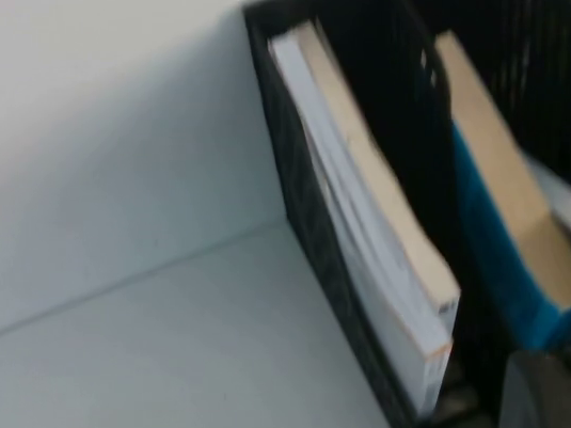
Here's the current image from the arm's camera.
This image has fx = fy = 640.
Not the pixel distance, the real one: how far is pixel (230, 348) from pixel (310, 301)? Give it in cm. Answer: Approximately 8.0 centimetres
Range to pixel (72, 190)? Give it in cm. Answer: Approximately 47.1 centimetres
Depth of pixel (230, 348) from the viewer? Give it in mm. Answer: Approximately 551 millimetres
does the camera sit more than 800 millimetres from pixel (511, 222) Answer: No
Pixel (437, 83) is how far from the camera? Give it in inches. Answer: Approximately 14.3 inches
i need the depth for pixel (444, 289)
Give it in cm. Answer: Approximately 29.8 centimetres
